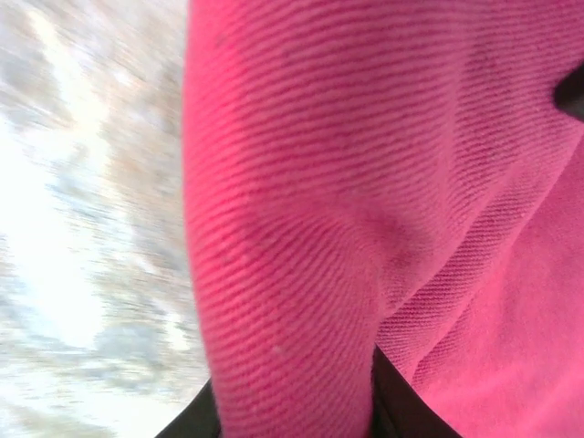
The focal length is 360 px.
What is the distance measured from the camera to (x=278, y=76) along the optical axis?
0.209 feet

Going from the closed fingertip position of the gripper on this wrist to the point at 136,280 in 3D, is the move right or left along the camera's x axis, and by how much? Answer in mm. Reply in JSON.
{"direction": "left", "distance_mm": 48}

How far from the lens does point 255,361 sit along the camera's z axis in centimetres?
6.2

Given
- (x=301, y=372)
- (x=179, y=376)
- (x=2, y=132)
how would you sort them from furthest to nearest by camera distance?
(x=179, y=376), (x=2, y=132), (x=301, y=372)

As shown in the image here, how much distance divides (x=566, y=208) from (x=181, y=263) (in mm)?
134

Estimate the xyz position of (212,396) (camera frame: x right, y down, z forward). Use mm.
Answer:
(-15, 31, 62)

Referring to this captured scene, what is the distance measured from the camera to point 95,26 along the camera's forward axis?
3.28 inches

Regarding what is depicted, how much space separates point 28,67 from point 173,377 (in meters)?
0.10

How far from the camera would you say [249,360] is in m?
0.06

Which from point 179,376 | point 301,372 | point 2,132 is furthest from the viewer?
point 179,376

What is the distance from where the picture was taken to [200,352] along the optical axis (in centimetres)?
11.6

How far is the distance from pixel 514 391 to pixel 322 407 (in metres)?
0.13

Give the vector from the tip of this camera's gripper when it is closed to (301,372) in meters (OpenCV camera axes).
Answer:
(-0.001, -0.008, -0.033)

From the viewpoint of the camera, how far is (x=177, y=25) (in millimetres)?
87

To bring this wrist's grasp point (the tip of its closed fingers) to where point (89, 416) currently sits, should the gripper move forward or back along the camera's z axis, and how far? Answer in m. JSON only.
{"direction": "forward", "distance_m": 0.019}

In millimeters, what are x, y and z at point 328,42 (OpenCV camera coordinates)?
(6, -32, 64)

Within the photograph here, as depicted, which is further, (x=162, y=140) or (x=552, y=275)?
(x=552, y=275)

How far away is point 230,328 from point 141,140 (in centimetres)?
5.7

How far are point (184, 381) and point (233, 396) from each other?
6.7 cm

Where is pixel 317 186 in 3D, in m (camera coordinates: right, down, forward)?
(0.004, -0.006, 0.068)

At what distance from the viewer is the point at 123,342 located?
109mm

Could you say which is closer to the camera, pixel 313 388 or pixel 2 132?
pixel 313 388

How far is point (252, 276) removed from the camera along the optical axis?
64 millimetres

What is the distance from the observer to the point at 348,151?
6.9 centimetres

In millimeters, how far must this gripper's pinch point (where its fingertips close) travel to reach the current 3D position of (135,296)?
52

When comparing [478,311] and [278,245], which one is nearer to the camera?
[278,245]
